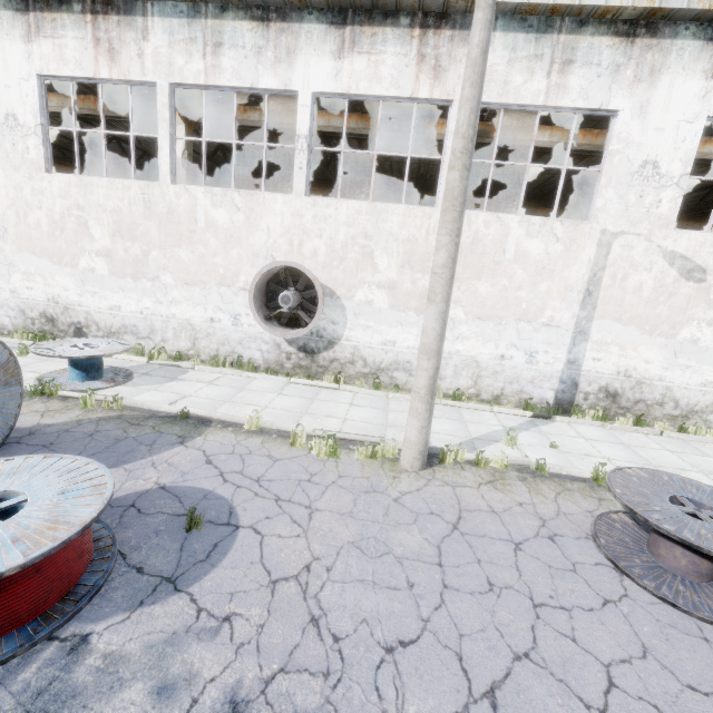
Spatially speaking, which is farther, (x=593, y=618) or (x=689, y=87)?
(x=689, y=87)

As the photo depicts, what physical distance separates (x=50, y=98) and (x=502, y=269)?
17383 mm

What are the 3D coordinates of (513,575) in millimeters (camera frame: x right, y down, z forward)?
(1979, 2768, 4508)

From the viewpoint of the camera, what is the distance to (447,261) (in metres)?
5.79

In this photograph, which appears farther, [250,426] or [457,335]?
[457,335]

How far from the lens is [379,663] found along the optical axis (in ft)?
10.9

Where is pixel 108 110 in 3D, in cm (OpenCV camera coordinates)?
(-914, -905, 1314)

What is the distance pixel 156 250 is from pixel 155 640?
10.7m

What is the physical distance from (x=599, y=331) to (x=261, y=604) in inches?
416

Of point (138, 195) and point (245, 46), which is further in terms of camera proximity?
point (138, 195)

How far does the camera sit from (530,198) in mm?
25750

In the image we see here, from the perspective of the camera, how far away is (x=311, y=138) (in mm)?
9961

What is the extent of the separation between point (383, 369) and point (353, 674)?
27.0 feet

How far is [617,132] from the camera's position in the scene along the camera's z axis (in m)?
8.92

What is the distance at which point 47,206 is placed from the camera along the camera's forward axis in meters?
11.2

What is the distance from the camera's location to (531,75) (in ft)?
29.1

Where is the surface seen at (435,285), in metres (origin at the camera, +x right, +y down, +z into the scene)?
(1.30, -1.18, 5.92)

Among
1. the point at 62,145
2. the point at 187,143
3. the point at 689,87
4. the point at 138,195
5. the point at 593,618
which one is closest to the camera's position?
the point at 593,618

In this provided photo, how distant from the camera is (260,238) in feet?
34.8

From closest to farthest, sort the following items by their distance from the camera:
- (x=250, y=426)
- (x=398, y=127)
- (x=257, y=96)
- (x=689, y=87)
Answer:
(x=250, y=426)
(x=689, y=87)
(x=398, y=127)
(x=257, y=96)

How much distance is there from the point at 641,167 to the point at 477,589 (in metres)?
10.6

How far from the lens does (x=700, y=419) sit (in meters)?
10.2

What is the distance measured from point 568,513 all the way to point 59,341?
12214 millimetres
